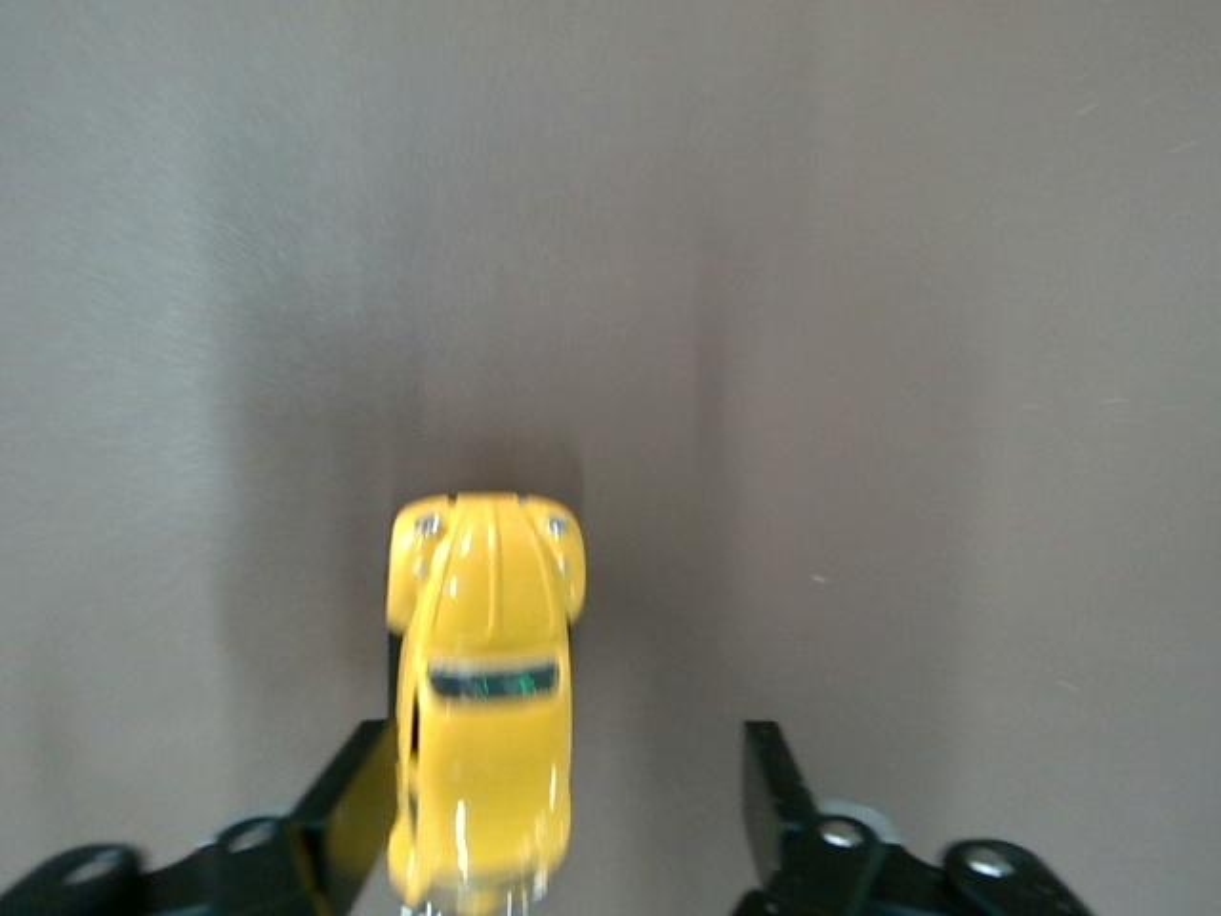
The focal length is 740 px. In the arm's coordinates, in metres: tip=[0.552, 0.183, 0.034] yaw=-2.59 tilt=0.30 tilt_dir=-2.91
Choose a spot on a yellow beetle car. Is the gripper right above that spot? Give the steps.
Yellow beetle car: pixel (485, 590)
Spot straight below the gripper: (570, 745)
Gap right in the image ~ -0.017 m
Gap up in the image ~ 0.039 m
Image right, in the arm's axes = (cos(yaw), sin(yaw)) = (cos(-2.59), sin(-2.59)) = (-0.852, -0.524)
Image up, in the arm's axes = (-sin(yaw), cos(yaw)) = (0.524, -0.852)
Move = gap right * image right + gap up * image up = -0.017 * (-0.852, -0.524) + 0.039 * (0.524, -0.852) = (0.035, -0.024) m
New position = tip + move = (0.552, 0.183) + (0.035, -0.024) = (0.587, 0.159) m
Length of the move = sqrt(0.035**2 + (-0.024)**2) = 0.042 m
Lined up (within 0.02 m)? 0.042 >= 0.02, so no
